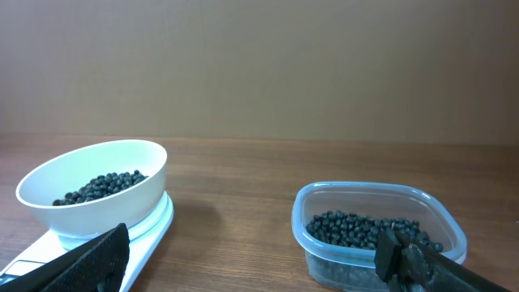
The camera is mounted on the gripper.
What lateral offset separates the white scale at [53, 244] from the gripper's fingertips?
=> Left by 0.253 meters
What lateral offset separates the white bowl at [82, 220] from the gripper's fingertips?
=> Left by 0.184 meters
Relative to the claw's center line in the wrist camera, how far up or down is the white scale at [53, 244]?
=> Down by 0.174 meters
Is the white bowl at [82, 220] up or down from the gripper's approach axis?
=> Down
